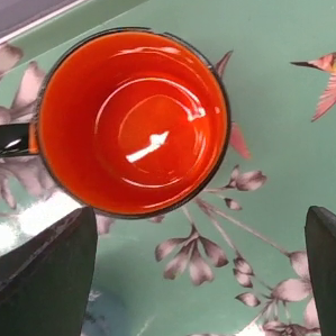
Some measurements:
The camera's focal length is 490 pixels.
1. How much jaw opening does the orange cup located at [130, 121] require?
0.088 meters
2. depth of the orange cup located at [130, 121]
0.298 meters
